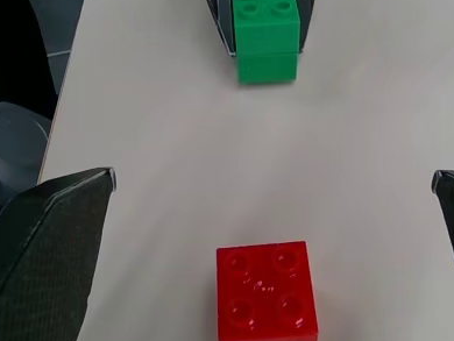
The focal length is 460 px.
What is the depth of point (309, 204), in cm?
19.5
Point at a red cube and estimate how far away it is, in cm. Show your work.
Pixel: (267, 319)
Endpoints: (218, 307), (313, 300)
Apparent span = sqrt((313 - 218)^2 + (307 - 300)^2) = 95 px
Real span: about 2.9 cm
Distance from the camera = focal length * real span / apparent span = 460 * 2.9 / 95 = 14.0 cm
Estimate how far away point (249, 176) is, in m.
0.207
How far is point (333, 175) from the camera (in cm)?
20.3
